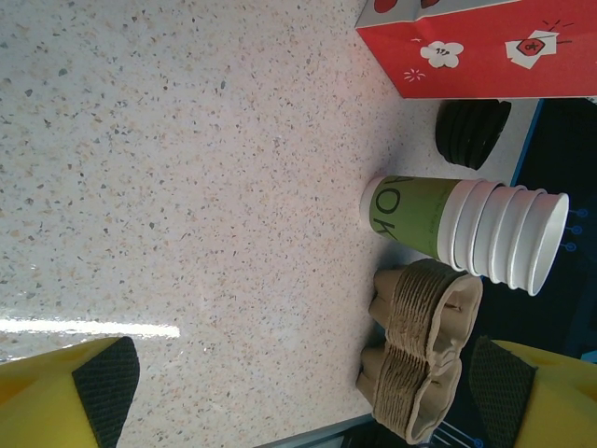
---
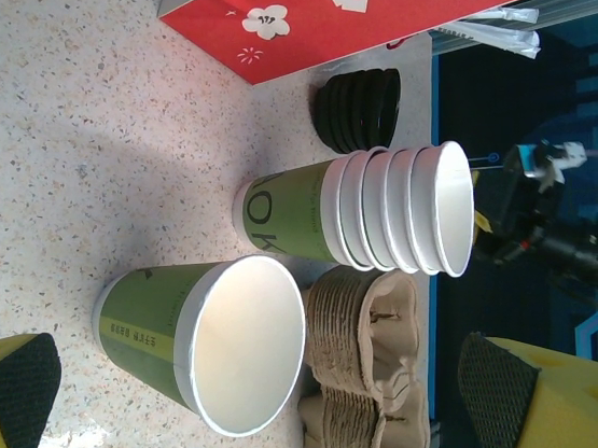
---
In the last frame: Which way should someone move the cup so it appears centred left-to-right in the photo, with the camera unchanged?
right
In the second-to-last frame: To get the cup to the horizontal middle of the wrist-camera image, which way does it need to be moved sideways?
left
